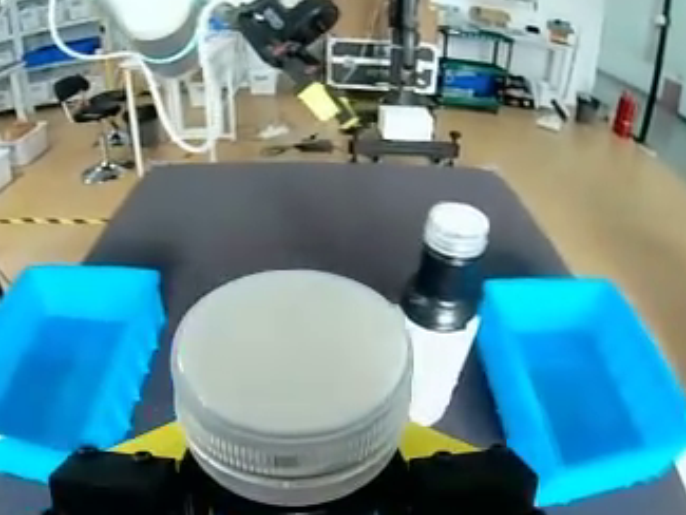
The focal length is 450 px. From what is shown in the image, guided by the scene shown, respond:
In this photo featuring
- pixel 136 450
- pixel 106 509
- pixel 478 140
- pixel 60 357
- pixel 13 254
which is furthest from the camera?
pixel 478 140

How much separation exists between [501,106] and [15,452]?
450.4cm

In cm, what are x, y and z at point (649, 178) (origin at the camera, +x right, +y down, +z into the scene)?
(249.4, -63.5, 296.8)

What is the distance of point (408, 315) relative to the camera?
31.8 cm

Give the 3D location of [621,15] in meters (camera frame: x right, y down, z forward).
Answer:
(3.035, -2.565, 3.581)

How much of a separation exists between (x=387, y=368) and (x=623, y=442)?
1.368 ft

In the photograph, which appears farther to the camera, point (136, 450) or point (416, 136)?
point (416, 136)

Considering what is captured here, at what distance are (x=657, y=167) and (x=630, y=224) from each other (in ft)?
4.651

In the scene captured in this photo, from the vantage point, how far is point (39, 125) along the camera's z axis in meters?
2.644

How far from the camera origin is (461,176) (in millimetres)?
819

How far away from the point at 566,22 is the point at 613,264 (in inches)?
134.07

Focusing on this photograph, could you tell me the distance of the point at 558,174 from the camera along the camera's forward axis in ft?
9.383

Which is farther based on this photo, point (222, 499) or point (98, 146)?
point (98, 146)

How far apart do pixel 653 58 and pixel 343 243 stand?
4502 mm

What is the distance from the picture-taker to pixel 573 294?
17.77 inches

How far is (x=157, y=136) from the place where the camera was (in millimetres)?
2836

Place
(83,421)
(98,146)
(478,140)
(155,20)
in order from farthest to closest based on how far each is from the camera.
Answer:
1. (478,140)
2. (98,146)
3. (155,20)
4. (83,421)

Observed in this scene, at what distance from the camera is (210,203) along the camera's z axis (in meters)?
0.682

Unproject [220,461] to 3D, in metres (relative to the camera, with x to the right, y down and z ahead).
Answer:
(-0.021, 0.036, 0.070)

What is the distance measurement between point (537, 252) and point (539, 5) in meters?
4.564

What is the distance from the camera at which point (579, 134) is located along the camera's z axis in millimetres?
3636

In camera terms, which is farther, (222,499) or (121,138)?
(121,138)

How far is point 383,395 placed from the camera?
0.241ft
